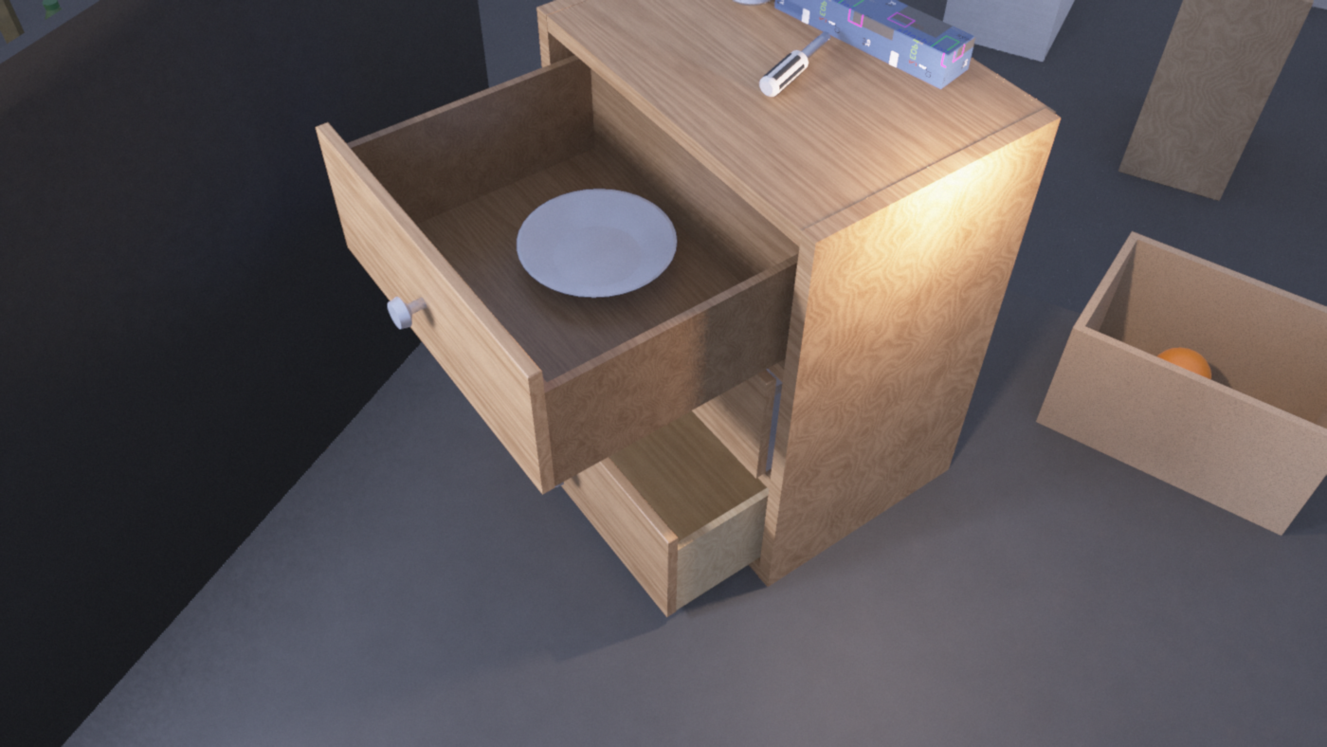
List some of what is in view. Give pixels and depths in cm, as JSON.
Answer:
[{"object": "screwdriver", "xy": [790, 67], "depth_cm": 102.5}]

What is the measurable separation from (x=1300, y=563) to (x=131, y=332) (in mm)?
1355

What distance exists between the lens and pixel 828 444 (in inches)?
45.03

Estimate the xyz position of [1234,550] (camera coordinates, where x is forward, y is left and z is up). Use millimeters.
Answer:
(1319, -654, -203)

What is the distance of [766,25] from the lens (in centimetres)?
110.2

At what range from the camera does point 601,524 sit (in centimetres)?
128.6

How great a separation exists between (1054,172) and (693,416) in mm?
1726

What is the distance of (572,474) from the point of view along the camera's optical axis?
95.1 centimetres

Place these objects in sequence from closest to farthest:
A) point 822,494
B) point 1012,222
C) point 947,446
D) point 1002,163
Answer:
1. point 1002,163
2. point 1012,222
3. point 822,494
4. point 947,446

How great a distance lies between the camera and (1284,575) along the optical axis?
129.7cm

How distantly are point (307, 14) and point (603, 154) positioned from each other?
17.53 inches

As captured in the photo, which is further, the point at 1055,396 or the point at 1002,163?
the point at 1055,396

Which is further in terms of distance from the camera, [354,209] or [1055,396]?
[1055,396]

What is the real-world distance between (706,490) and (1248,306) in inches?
27.19

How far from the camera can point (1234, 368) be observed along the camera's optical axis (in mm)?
1453

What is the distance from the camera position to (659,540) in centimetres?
114.7

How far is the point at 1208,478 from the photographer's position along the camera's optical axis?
134.1cm

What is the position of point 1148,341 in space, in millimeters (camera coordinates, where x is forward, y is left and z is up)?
(1503, -633, 41)
